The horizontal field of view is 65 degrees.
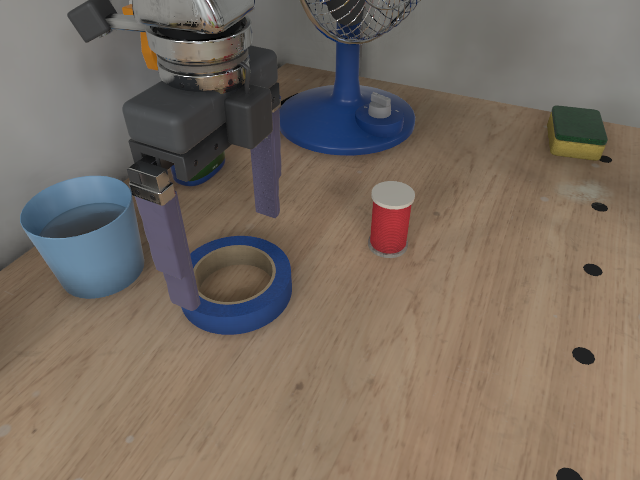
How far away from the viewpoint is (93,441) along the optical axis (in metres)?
0.39

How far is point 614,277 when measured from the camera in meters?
0.51

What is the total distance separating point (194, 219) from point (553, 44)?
92.4 centimetres

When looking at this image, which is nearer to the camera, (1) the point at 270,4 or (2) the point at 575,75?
(1) the point at 270,4

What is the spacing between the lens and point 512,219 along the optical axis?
587mm

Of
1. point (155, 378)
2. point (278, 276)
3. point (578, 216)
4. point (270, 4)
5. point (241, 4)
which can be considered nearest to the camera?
point (241, 4)

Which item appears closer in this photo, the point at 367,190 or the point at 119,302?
the point at 119,302

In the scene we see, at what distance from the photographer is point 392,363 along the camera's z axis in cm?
43.7

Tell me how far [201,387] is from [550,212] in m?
0.44

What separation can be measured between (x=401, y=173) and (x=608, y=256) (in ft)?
0.85

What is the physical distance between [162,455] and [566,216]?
19.68 inches

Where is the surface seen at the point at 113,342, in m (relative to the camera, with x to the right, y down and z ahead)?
(-0.189, 0.094, 0.457)

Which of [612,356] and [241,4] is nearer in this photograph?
[241,4]

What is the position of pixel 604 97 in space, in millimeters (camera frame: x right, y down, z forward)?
(634, -318, 1114)

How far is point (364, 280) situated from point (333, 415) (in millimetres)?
155

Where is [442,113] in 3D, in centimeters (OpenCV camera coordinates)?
(19.4, -20.0, 79.1)

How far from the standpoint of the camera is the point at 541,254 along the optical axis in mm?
541

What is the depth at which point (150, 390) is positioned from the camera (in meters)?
0.42

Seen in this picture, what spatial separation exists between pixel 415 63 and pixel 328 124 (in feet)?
2.15

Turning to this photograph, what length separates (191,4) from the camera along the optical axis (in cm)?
29.3

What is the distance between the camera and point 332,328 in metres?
0.47

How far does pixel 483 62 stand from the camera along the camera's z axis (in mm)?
1184

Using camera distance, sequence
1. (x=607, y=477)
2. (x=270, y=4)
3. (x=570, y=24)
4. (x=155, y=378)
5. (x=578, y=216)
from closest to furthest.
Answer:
1. (x=607, y=477)
2. (x=155, y=378)
3. (x=578, y=216)
4. (x=270, y=4)
5. (x=570, y=24)
